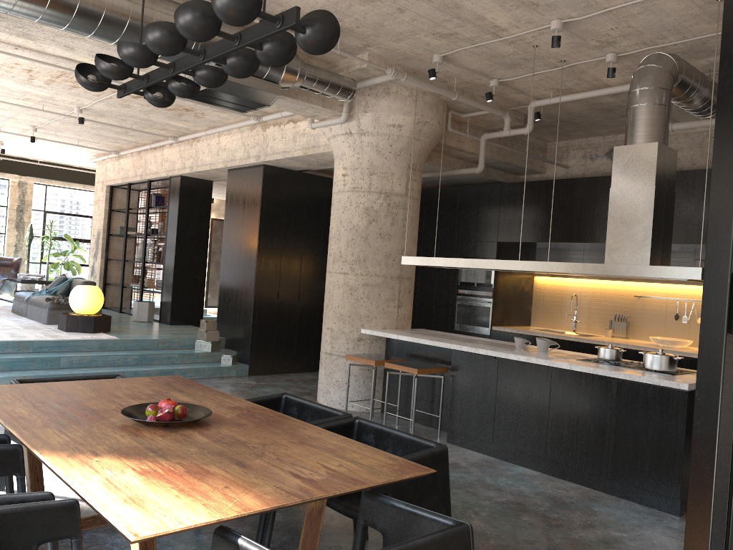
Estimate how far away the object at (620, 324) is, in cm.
865.3
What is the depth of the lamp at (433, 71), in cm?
633.1
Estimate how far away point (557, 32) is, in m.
5.248
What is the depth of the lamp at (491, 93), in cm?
695.9
